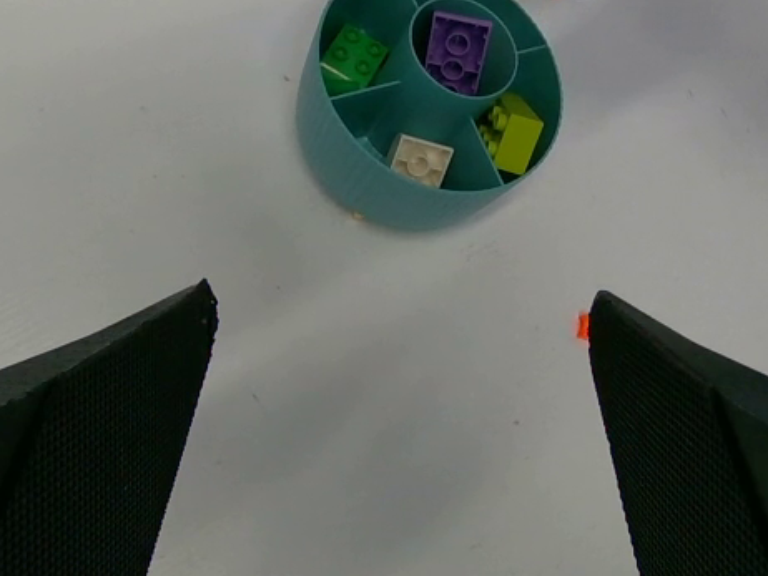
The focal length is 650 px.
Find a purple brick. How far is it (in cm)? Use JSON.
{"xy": [456, 37], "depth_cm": 35.5}
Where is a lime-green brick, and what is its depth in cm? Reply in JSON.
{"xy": [512, 128], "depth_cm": 34.6}
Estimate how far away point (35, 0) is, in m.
0.384
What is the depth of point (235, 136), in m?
0.403
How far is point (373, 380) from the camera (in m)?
0.387
